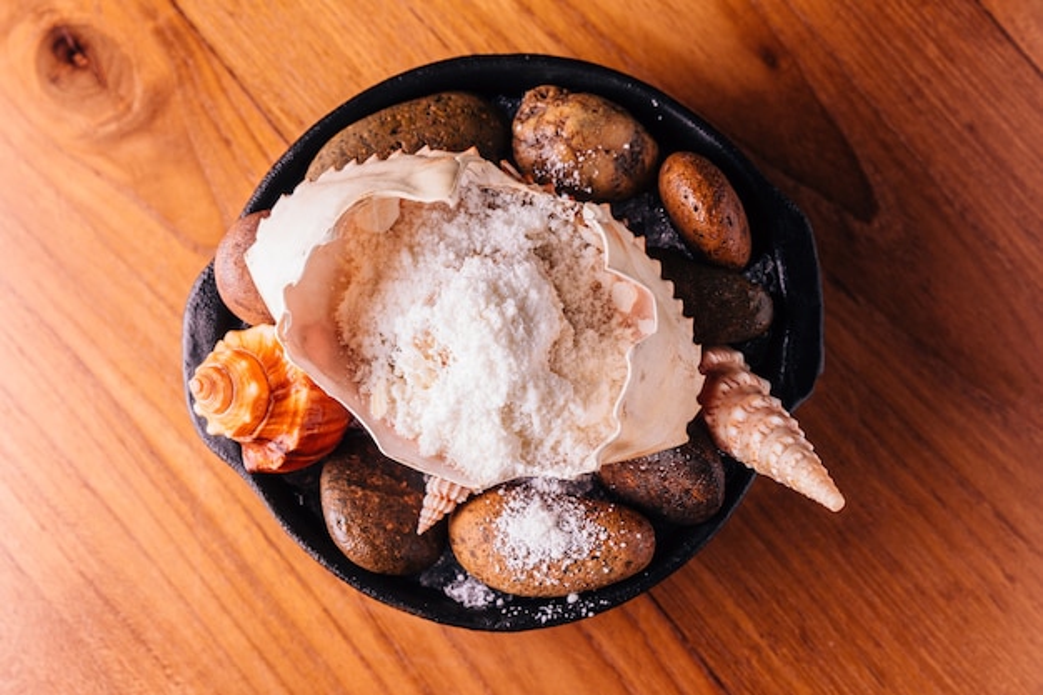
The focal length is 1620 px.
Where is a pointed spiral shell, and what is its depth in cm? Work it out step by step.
Location: (760, 427)
Endpoints: (702, 359), (833, 510)
Span in pixels = sqrt((833 - 702)^2 + (510 - 359)^2) = 200 px
True span ≈ 6.6 cm
Depth = focal length * true span / span in pixels = 1620 * 6.6 / 200 = 53.5 cm
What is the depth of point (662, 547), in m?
0.569
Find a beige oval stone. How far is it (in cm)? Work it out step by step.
Location: (548, 540)
Endpoints: (450, 534), (653, 547)
Span in pixels = sqrt((653 - 450)^2 + (547 - 534)^2) = 203 px
True span ≈ 6.9 cm
Depth = focal length * true span / span in pixels = 1620 * 6.9 / 203 = 55.1 cm
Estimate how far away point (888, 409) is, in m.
0.608
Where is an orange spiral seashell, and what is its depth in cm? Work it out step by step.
Location: (265, 402)
Endpoints: (209, 355), (325, 454)
Span in pixels = sqrt((325 - 209)^2 + (454 - 355)^2) = 153 px
True span ≈ 5.2 cm
Depth = focal length * true span / span in pixels = 1620 * 5.2 / 153 = 55.1 cm
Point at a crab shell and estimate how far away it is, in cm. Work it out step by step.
Location: (432, 180)
Endpoints: (259, 230), (702, 384)
Span in pixels = sqrt((702 - 259)^2 + (384 - 230)^2) = 469 px
True span ≈ 14.4 cm
Depth = focal length * true span / span in pixels = 1620 * 14.4 / 469 = 49.7 cm
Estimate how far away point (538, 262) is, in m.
0.505
